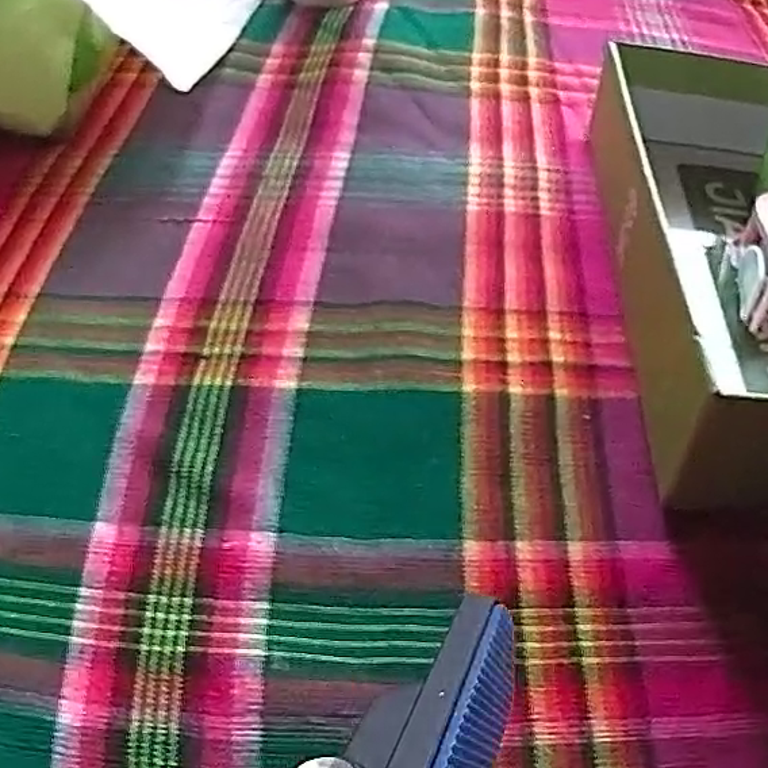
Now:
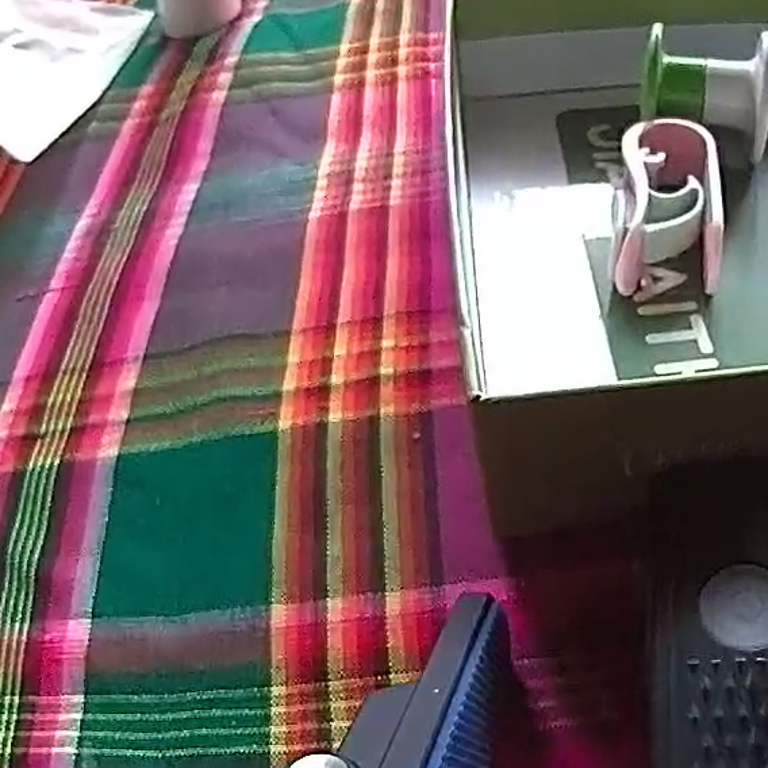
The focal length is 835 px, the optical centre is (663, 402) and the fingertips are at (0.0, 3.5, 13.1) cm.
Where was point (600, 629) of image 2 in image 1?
[748, 592]
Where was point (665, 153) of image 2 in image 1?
out of view
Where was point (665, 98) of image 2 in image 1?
out of view
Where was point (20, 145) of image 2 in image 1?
[177, 73]
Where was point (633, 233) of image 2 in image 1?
out of view
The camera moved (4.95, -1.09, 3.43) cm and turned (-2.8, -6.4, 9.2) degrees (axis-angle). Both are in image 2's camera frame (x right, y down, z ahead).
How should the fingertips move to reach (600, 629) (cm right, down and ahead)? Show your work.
In image 1: (748, 592)
Lens distortion: small
Corrected for the turn = (748, 592) rotated by (2.8, 6.4, -9.2) degrees = (869, 529)
Parallax in x = 869 - 600 = 269 px
Pixels from centre = 869 - 663 = 206 px
Depth = (focal length * move right - pixels from centre * move ahead) / parallax = (835 * 4.95 - 206 * 3.43) / 269 = (4133.25 - 706.58) / 269 = 3426.67 / 269 = 12.7 cm
Right of the camera: about -1.0 cm
Down from the camera: about 3.6 cm
From the fingertips = (right, down, depth) - fingertips = (-1.0, 3.6, 12.7) - (0.0, 3.5, 13.1) = (-1.0, 0.1, -0.4) cm
Between the fingers? yes
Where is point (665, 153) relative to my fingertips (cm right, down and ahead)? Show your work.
In image 1: out of view, so can't triangulate
Depth: about 18.8 cm
Right of the camera: about 0.1 cm
Down from the camera: about -5.8 cm
From the fingertips = (right, down, depth) - fingertips = (0.1, -5.8, 18.8) - (0.0, 3.5, 13.1) = (0.1, -9.3, 5.7) cm
Between the fingers? no
